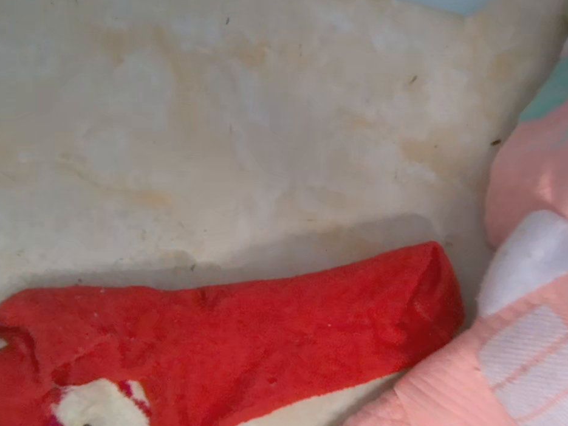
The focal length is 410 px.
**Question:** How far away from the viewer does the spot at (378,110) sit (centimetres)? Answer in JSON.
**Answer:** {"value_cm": 19}

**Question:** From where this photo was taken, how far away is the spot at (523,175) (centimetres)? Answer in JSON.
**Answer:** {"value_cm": 17}

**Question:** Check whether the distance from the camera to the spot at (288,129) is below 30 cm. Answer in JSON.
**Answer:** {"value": true}

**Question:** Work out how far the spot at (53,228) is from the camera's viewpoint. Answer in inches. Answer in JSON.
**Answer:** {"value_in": 7}

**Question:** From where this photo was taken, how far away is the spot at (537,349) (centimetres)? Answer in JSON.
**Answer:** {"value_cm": 14}

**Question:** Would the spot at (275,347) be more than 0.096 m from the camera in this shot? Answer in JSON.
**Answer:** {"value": true}

